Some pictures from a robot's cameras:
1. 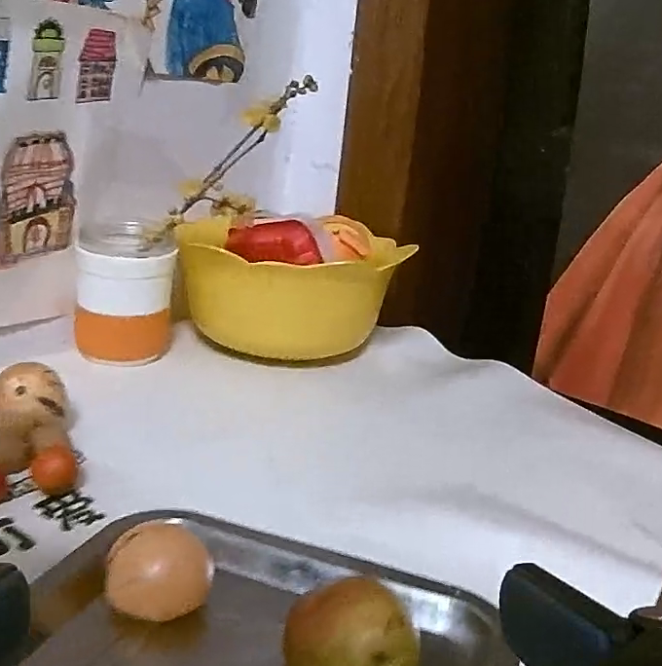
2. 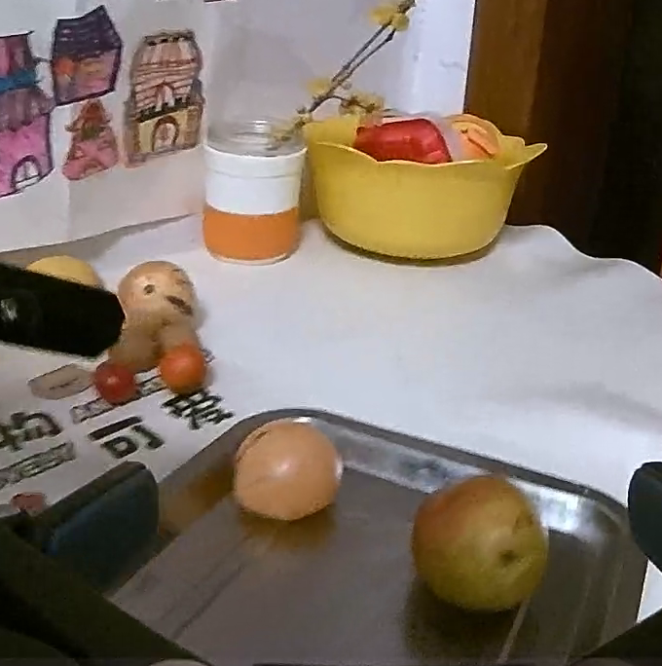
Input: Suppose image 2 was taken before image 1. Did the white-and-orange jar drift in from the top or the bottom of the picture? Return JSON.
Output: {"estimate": "the top"}
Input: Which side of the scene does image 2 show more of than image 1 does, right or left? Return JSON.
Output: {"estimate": "left"}
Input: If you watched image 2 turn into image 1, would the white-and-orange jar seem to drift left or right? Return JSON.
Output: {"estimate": "left"}
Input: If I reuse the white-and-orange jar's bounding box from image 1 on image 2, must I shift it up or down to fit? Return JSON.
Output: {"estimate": "up"}
